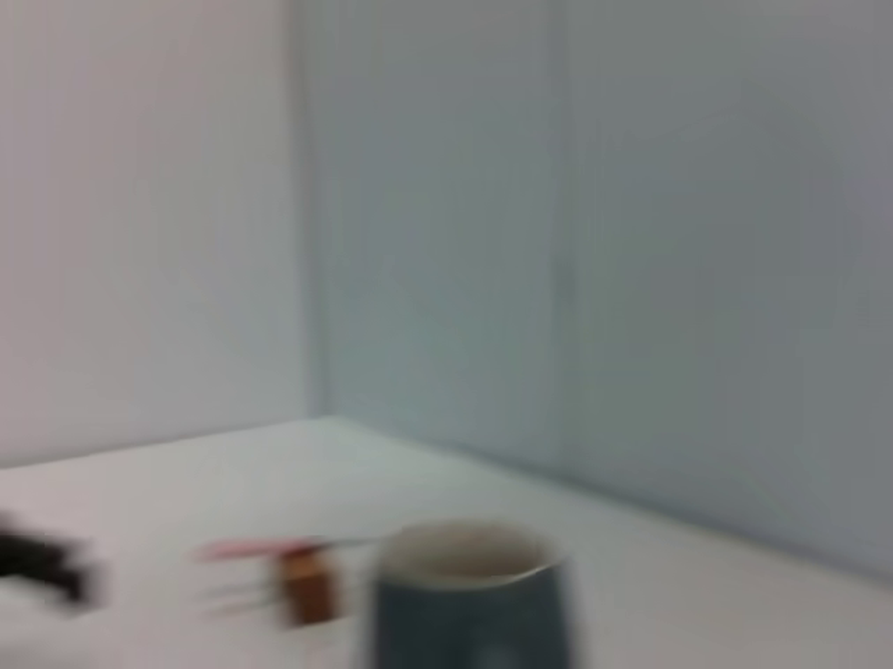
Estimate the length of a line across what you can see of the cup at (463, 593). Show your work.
True span ≈ 7.3 cm
Endpoints: (374, 593), (565, 593)
Span in the image = 565 - 374 = 191 px
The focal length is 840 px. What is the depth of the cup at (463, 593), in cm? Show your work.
Distance from the camera = focal length * true span / span in the image = 840 * 7.3 / 191 = 32.1 cm
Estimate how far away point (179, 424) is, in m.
0.922
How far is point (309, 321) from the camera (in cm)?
99.5
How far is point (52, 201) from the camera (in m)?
0.828
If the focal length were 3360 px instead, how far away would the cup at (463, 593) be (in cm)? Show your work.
Distance from the camera = focal length * true span / span in the image = 3360 * 7.3 / 191 = 128.4 cm
